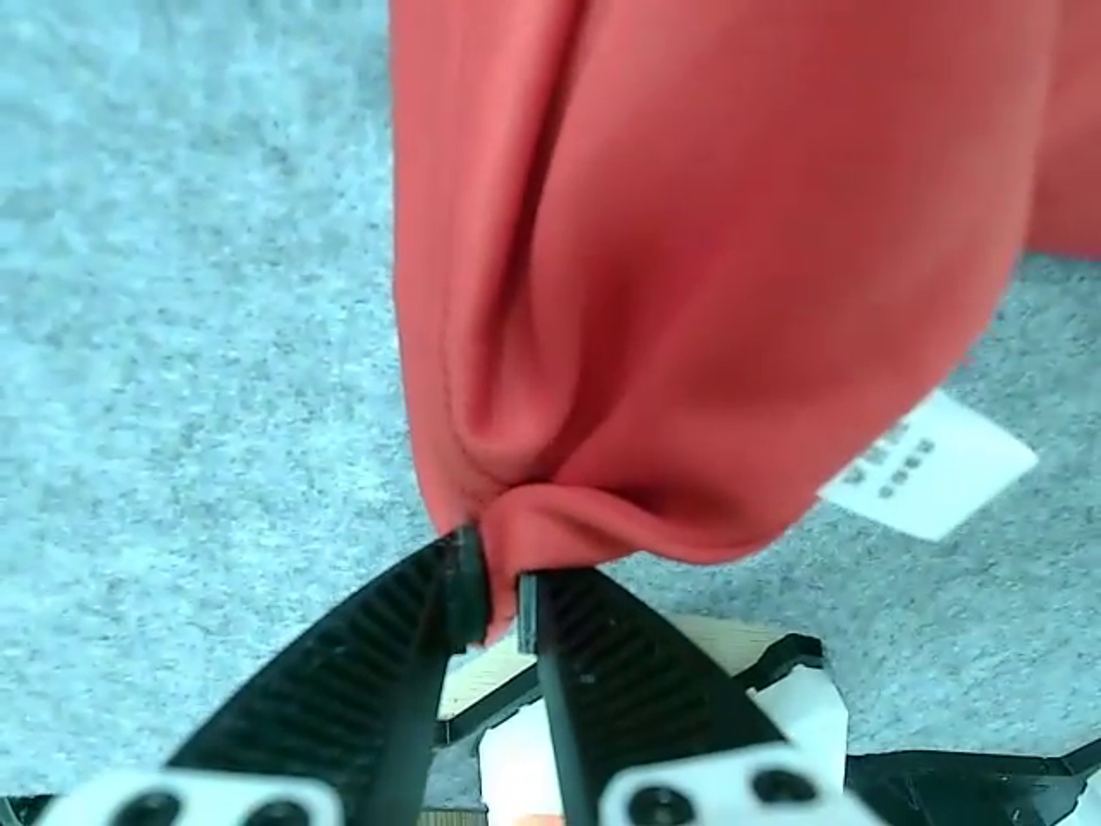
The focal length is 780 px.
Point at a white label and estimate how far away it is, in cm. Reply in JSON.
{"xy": [929, 467], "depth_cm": 17.3}
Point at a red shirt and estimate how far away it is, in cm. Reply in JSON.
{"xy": [723, 258], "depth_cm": 12.0}
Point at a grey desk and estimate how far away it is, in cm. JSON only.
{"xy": [174, 345], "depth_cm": 13.3}
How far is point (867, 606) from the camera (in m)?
0.202
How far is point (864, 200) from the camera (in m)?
0.115
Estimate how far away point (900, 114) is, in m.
0.109
